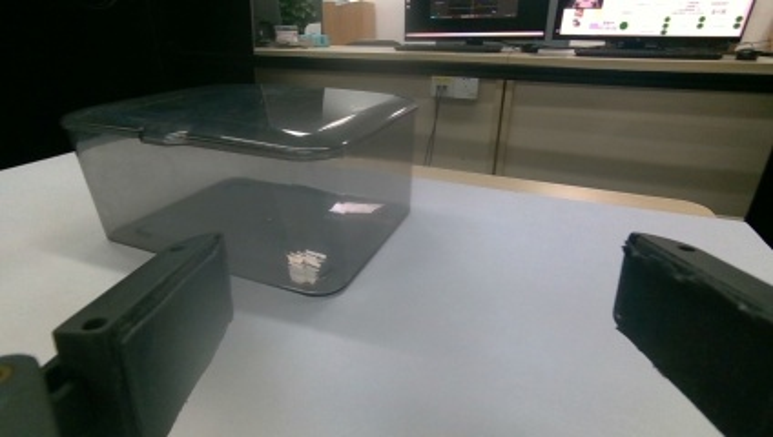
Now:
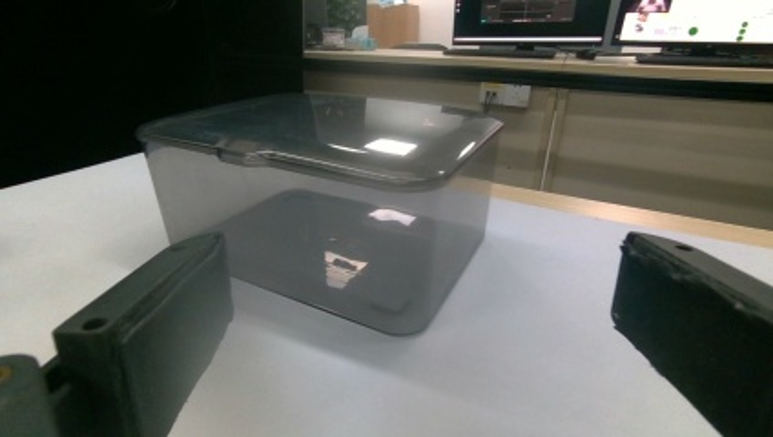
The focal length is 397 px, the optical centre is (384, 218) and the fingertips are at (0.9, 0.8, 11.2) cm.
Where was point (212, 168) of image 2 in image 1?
[138, 153]
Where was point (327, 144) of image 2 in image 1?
[242, 123]
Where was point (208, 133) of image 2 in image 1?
[132, 118]
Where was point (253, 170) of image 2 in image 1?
[175, 151]
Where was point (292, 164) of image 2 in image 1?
[208, 142]
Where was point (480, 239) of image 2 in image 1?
[405, 213]
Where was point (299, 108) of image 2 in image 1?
[227, 95]
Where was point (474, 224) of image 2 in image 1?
[396, 199]
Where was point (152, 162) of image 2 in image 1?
[80, 152]
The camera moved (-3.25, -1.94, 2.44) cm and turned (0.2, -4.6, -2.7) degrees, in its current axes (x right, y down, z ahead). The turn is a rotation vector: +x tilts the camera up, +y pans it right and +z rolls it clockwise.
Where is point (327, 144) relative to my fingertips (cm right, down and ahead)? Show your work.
In image 1: (242, 123)
Lens distortion: small
Corrected for the turn = (242, 123) rotated by (-0.2, 4.6, 2.7) degrees = (282, 121)
Parallax in x = 282 - 327 = -45 px
Pixels from centre = 282 - 384 = -102 px
Depth = (focal length × move right - pixels from centre × move ahead) / parallax = (397 × (-3.25) - (-102) × 2.44) / (-45) = (-1290.25 - (-248.88)) / (-45) = -1041.37 / (-45) = 23.1 cm
Right of the camera = (x - centre x) × depth / focal length = (327 - 384) × 23.1 / 397 = -3.3 cm
Down from the camera = (y - centre y) × depth / focal length = (144 - 218) × 23.1 / 397 = -4.3 cm
Offset = (right, down, depth) - fingertips = (-3.3, -4.3, 23.1) - (0.9, 0.8, 11.2) = (-4.2, -5.1, 11.9) cm
Between the fingers? no
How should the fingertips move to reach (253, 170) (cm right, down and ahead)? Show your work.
In image 1: (175, 151)
Lens distortion: small
Corrected for the turn = (175, 151) rotated by (-0.2, 4.6, 2.7) degrees = (217, 146)
Parallax in x = 217 - 253 = -36 px
Pixels from centre = 217 - 384 = -167 px
Depth = (focal length × move right - pixels from centre × move ahead) / parallax = (397 × (-3.25) - (-167) × 2.44) / (-36) = (-1290.25 - (-407.48)) / (-36) = -882.77 / (-36) = 24.5 cm
Right of the camera = (x - centre x) × depth / focal length = (253 - 384) × 24.5 / 397 = -8.1 cm
Down from the camera = (y - centre y) × depth / focal length = (170 - 218) × 24.5 / 397 = -3.0 cm
Offset = (right, down, depth) - fingertips = (-8.1, -3.0, 24.5) - (0.9, 0.8, 11.2) = (-9.0, -3.8, 13.3) cm
Between the fingers? no
